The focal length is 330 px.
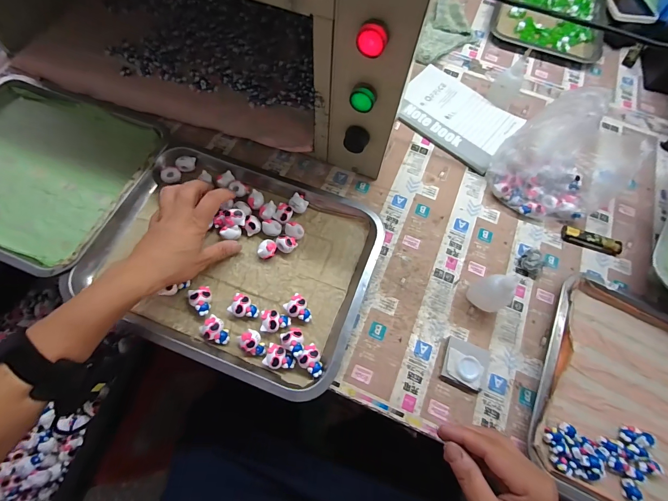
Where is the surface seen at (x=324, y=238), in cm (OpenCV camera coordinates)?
(-1.3, -1.6, 44.9)

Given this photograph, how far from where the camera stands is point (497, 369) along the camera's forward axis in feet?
1.306

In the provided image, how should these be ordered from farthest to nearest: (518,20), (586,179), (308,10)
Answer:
(518,20) → (586,179) → (308,10)

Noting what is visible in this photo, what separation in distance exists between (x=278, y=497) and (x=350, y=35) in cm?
52.4

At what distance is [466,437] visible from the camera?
29.2 cm

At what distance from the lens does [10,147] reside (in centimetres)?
47.8

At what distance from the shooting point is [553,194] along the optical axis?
0.472 m

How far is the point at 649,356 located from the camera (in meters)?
0.397

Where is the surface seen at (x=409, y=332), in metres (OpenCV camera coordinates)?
(0.095, 0.103, 0.407)

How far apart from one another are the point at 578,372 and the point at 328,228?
1.167 feet

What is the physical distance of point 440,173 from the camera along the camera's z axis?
0.505 metres

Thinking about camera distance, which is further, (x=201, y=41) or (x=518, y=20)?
(x=518, y=20)

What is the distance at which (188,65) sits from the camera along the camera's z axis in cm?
53.4

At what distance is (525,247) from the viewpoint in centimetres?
46.1

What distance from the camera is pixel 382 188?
1.599 feet

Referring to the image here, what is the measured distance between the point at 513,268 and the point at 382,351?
21.9 cm

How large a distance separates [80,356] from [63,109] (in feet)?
1.322

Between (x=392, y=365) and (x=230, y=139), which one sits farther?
(x=230, y=139)

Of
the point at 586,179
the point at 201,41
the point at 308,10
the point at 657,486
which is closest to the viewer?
the point at 308,10

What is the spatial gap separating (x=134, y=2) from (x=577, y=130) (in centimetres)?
74.2

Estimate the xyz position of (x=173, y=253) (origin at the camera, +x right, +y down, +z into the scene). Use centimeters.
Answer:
(-17.3, 0.4, 35.1)

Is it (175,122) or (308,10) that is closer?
(308,10)

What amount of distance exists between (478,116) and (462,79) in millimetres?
92
